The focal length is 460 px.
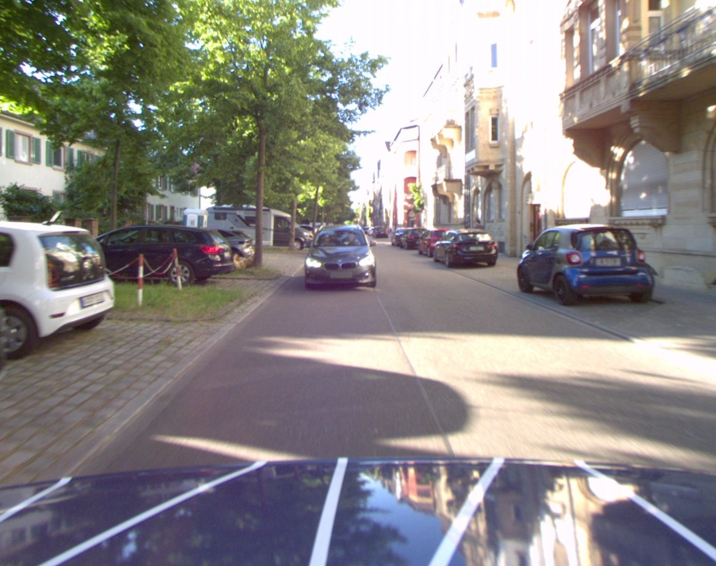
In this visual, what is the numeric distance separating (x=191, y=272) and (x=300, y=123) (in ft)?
15.8

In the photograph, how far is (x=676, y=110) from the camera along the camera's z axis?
393 inches

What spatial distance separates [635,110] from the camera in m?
9.94

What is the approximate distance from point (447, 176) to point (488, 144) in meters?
12.3

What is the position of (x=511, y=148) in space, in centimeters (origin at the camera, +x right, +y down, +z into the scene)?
(698, -622, 2076)

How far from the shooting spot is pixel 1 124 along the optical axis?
66.8 feet

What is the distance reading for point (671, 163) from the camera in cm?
1061

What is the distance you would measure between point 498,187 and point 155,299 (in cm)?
1880

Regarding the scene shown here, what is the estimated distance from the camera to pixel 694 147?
9.80 metres

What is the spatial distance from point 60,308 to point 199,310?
3230mm

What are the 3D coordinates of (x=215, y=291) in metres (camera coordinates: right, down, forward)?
(-3.55, 0.16, 11.41)

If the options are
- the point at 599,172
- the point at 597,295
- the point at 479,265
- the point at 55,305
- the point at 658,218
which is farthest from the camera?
the point at 479,265

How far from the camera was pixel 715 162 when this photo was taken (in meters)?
9.42

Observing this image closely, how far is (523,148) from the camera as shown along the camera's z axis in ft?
64.7

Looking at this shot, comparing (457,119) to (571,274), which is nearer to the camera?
(571,274)

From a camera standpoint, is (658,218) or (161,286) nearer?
(161,286)

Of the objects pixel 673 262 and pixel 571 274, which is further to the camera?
pixel 673 262

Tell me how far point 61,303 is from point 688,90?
36.3 ft

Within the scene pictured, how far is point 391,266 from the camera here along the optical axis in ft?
63.4

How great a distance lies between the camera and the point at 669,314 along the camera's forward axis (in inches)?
335

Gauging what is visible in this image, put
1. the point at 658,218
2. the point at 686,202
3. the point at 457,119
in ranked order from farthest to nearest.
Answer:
1. the point at 457,119
2. the point at 658,218
3. the point at 686,202

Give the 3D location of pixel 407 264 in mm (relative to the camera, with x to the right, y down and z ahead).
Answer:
(2114, -879, 20364)

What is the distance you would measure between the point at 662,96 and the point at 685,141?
1.62m
